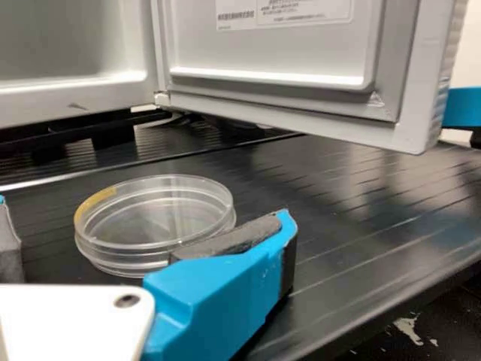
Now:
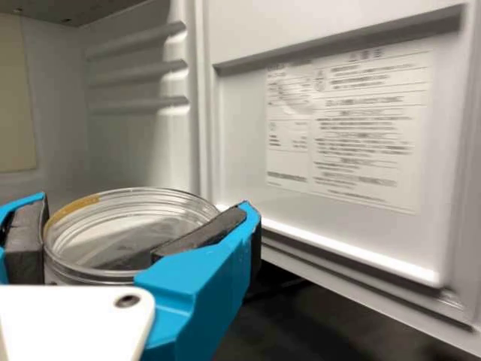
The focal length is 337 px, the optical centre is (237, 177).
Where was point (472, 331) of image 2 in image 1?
[391, 127]
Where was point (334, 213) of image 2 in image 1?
[279, 43]
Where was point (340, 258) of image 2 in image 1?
[283, 89]
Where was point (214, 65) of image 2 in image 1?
out of view
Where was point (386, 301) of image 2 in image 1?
[321, 120]
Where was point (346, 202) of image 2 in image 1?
[289, 28]
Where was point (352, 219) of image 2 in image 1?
[295, 45]
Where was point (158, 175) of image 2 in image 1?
[113, 44]
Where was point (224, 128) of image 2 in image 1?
out of view
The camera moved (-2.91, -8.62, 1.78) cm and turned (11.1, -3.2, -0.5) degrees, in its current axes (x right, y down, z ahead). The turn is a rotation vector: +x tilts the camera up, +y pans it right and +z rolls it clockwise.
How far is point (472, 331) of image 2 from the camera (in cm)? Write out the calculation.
Same point in image 1: (391, 127)
Lens distortion: small
Without the rotation = (391, 127) rotated by (-11.1, 3.2, 0.5) degrees = (413, 194)
Disparity in y = 194 − 331 = -137 px
Pixels from centre = 194 − 177 = 17 px
Depth = (focal length × move down − pixels from centre × move ahead) ÷ disparity = (337 × (-8.62) − 17 × 1.78) ÷ (-137) = (-2904.94 − 30.26) ÷ (-137) = -2935.2 ÷ (-137) = 21.4 cm
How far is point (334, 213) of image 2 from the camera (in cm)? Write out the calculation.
Same point in image 1: (279, 43)
Lens distortion: small
Without the rotation = (279, 43) rotated by (-11.1, 3.2, 0.5) degrees = (296, 114)
Disparity in y = 114 − 213 = -99 px
Pixels from centre = 114 − 177 = -63 px
Depth = (focal length × move down − pixels from centre × move ahead) ÷ disparity = (337 × (-8.62) − (-63) × 1.78) ÷ (-99) = (-2904.94 − (-112.14)) ÷ (-99) = -2792.8 ÷ (-99) = 28.2 cm
